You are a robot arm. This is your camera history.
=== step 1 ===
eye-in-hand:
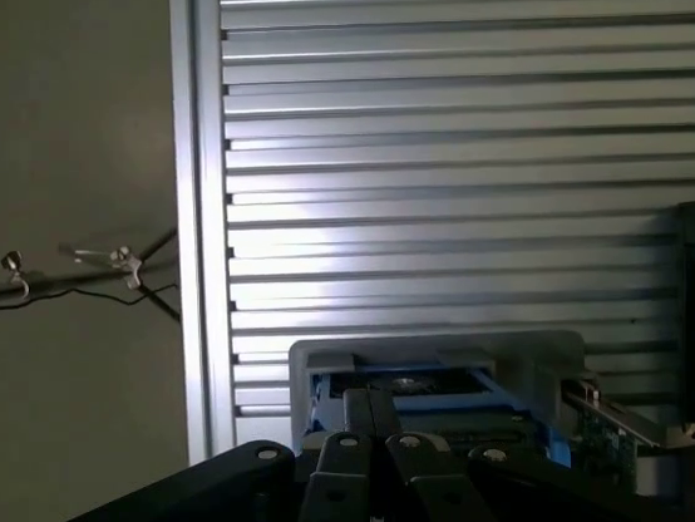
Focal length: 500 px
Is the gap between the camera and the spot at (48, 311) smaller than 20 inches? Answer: no
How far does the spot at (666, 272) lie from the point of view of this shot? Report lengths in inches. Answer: about 14.7 inches
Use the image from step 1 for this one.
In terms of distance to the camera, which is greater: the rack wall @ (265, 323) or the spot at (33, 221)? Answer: the spot at (33, 221)
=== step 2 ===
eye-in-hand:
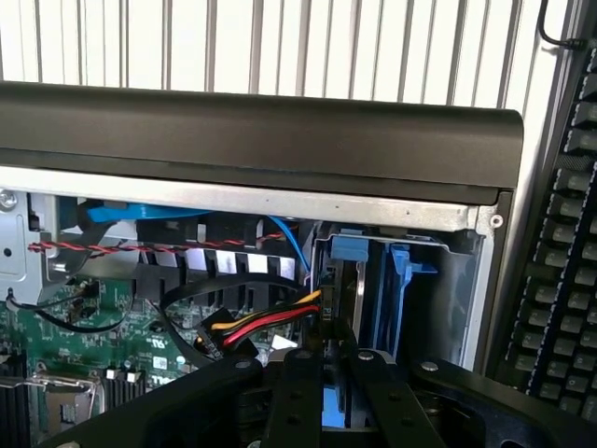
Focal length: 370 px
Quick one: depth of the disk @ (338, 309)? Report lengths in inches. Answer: about 6.8 inches
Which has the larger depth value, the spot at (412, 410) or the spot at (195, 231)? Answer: the spot at (195, 231)
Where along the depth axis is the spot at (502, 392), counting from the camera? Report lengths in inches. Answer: about 3.4 inches
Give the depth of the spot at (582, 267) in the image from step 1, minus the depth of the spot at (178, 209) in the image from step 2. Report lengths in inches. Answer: 8.1 inches
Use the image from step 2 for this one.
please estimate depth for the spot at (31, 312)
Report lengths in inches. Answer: about 14.0 inches
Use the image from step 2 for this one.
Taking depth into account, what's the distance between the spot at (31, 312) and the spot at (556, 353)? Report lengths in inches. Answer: about 18.4 inches
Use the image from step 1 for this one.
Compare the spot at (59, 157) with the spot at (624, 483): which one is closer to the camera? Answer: the spot at (624, 483)
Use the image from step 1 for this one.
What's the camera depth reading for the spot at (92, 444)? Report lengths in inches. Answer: about 47.8 inches
